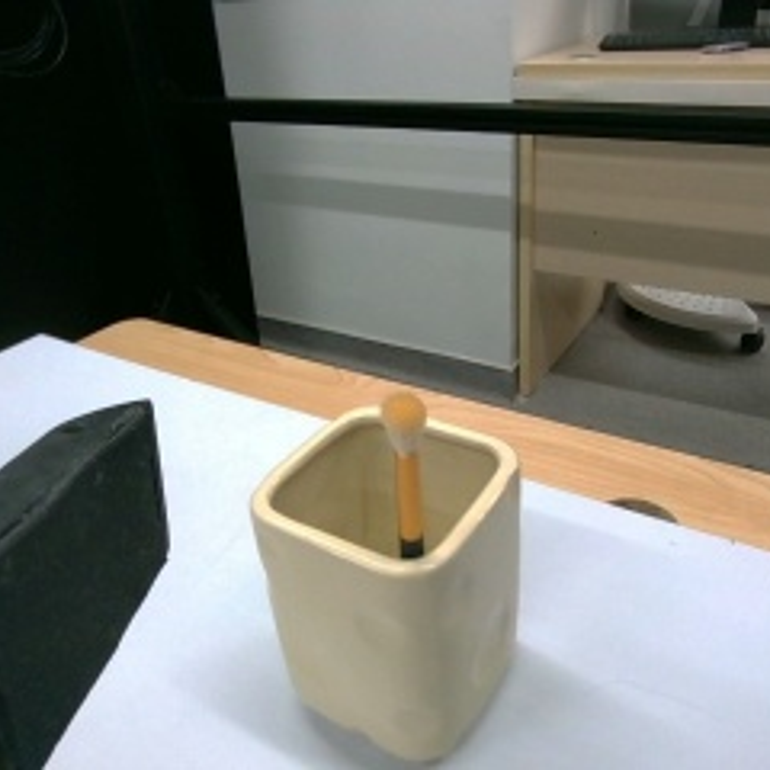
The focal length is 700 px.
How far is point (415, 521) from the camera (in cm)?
20.9
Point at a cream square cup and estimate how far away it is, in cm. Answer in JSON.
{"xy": [389, 598], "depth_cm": 21.5}
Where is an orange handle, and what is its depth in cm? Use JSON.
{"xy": [409, 479], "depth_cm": 19.7}
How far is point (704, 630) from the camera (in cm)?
31.3
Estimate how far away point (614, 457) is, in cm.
46.6
